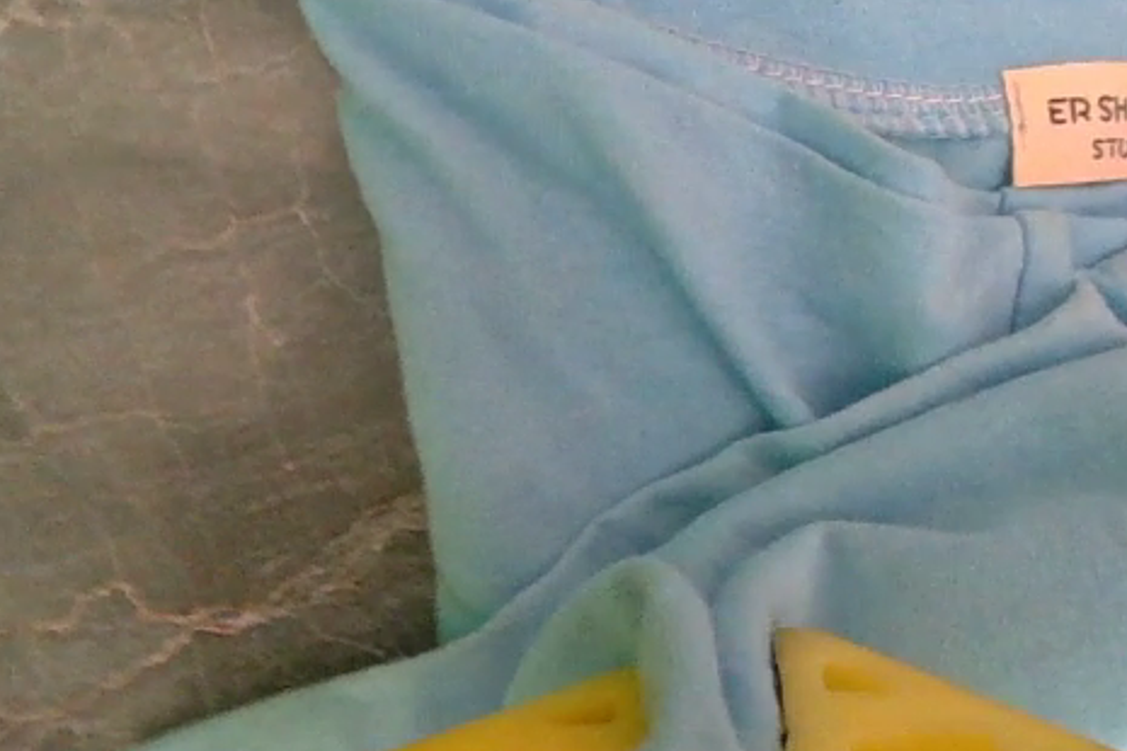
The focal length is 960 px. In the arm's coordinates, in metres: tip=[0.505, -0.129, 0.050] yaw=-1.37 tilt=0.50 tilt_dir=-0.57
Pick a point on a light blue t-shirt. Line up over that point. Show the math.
Light blue t-shirt: at (1123, 454)
Where the gripper would land: (634, 577)
Offset right in the picture ≈ 0.053 m
Offset up in the picture ≈ 0.018 m
Picture right, in the arm's axes = (cos(yaw), sin(yaw)) = (cos(-1.37), sin(-1.37)) = (0.199, -0.980)
Picture up, in the arm's axes = (-sin(yaw), cos(yaw)) = (0.980, 0.199)
Move = offset right × picture right + offset up × picture up = 0.053 × (0.199, -0.980) + 0.018 × (0.980, 0.199) = (0.028, -0.048) m
Target = tip + move = (0.505, -0.129) + (0.028, -0.048) = (0.533, -0.177) m
Distance to move = √(0.028² + (-0.048)²) = 0.056 m
Lined up before moving (within 0.02 m)? 0.056 ≥ 0.02, so no
